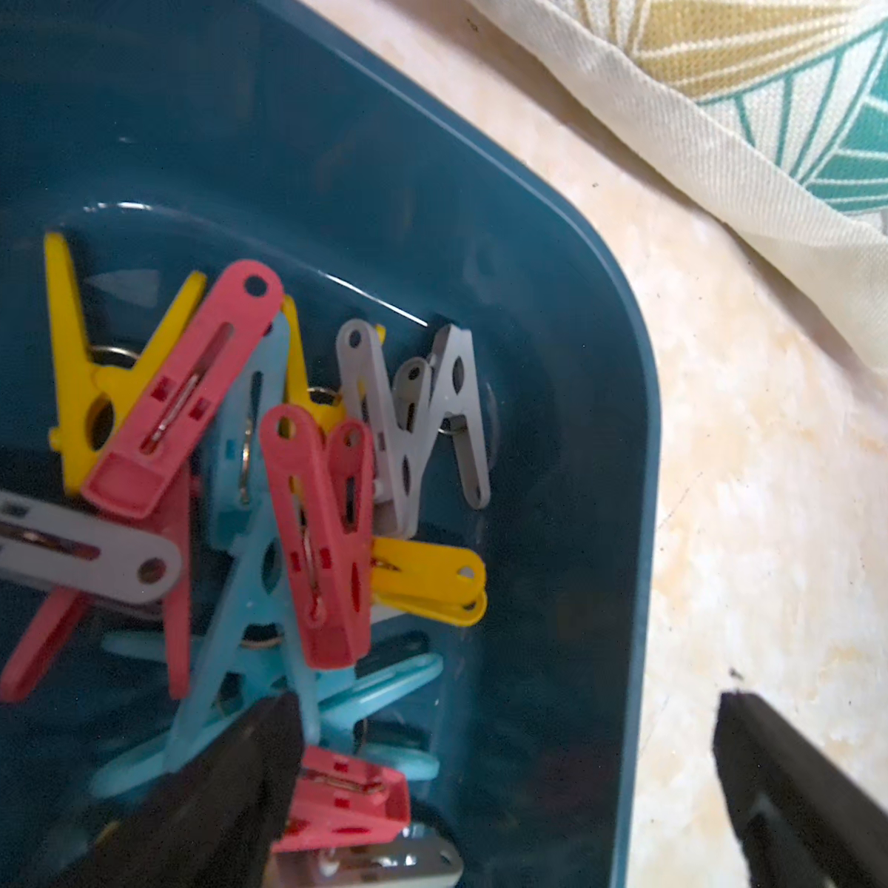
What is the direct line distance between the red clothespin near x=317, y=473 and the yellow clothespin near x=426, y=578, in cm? 3.7
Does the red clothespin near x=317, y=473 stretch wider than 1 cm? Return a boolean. True
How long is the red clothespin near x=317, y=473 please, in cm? 5.2
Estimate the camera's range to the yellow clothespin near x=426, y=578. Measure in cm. 12.5
